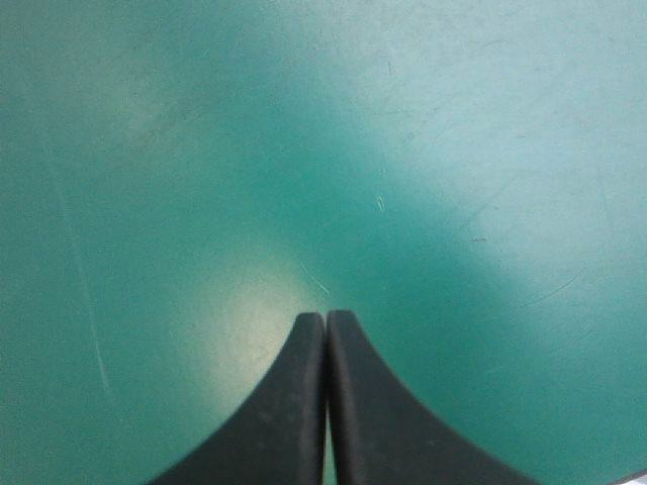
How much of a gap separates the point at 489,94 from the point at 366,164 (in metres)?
0.069

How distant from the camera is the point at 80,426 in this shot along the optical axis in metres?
0.308

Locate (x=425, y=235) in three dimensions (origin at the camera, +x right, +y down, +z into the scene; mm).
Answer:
(54, 9, 256)

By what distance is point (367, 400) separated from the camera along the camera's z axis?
0.079 m

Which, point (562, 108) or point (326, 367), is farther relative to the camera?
point (562, 108)

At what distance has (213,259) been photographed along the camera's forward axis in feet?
0.939

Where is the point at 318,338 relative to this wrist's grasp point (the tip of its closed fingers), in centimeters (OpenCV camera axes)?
(-0.2, -0.7, -2.0)

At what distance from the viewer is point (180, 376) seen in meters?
0.291

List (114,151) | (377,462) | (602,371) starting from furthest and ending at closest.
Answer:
(114,151) > (602,371) > (377,462)

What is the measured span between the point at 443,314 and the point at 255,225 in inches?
4.39

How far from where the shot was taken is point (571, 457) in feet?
0.783

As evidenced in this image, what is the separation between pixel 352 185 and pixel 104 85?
0.165 metres

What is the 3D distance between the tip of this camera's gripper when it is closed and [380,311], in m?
0.146

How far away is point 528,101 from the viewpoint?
0.244m

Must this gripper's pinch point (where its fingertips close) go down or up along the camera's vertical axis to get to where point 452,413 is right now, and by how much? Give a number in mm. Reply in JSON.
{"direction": "down", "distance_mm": 67}

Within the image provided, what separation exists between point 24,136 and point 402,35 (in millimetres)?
241

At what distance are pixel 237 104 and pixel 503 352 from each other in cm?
19.2

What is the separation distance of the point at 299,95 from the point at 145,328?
6.44 inches

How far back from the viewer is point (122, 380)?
301 millimetres

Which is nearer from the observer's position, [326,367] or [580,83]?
[326,367]

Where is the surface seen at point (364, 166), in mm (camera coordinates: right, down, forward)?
(24, -27, 265)

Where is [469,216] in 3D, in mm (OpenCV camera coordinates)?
(75, -1, 251)

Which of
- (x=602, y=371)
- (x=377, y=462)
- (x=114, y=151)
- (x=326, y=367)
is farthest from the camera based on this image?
(x=114, y=151)

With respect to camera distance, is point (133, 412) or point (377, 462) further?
point (133, 412)

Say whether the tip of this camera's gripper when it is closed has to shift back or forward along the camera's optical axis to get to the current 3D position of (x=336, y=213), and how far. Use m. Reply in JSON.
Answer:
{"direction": "forward", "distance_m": 0.148}

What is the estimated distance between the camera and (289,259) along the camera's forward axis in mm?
275

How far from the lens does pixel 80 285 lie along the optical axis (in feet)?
1.013
